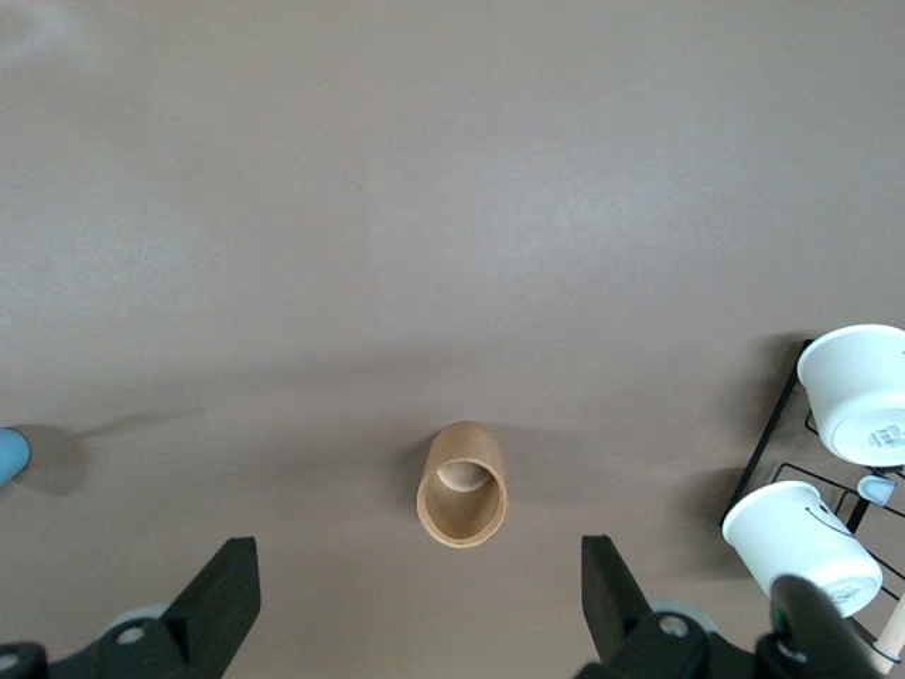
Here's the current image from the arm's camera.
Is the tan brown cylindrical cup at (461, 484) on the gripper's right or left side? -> right
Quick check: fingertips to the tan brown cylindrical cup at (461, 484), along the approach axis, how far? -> 41 centimetres
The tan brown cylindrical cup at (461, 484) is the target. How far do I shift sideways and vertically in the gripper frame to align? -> right 2 centimetres / down 14 centimetres
